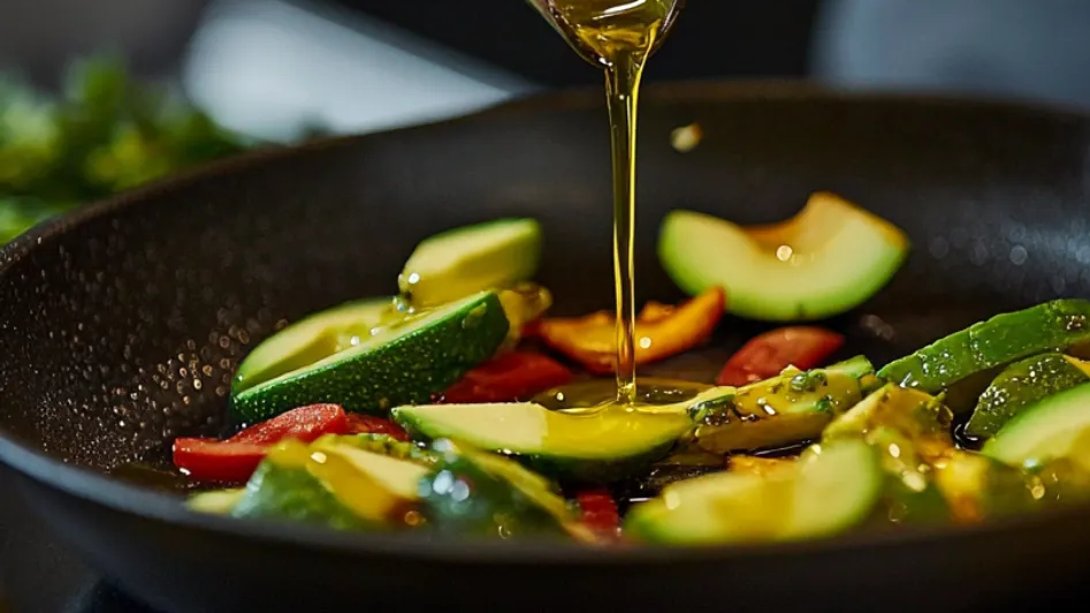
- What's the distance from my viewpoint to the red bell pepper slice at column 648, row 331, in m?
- 0.675 m
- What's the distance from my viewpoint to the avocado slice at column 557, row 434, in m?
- 0.572 m
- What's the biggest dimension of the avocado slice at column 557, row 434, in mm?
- 62 mm
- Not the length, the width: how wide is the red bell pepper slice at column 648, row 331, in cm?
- 1.3 cm
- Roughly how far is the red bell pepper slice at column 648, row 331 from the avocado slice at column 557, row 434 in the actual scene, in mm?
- 106 mm
